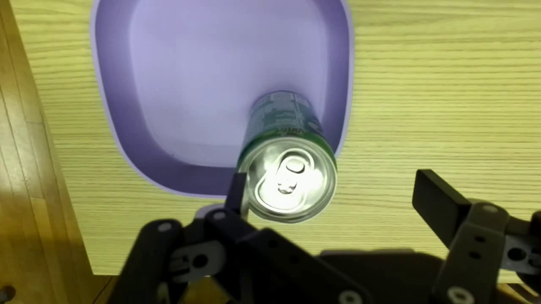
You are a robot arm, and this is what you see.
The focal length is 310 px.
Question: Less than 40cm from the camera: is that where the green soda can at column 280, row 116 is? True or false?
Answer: True.

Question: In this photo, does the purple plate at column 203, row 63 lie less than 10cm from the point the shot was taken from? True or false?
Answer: False.

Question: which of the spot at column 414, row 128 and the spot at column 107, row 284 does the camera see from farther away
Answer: The spot at column 107, row 284.

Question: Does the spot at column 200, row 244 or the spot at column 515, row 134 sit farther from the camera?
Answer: The spot at column 515, row 134.

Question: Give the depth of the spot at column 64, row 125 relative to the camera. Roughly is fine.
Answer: About 27cm.

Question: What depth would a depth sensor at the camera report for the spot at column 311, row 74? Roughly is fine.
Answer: About 25cm.

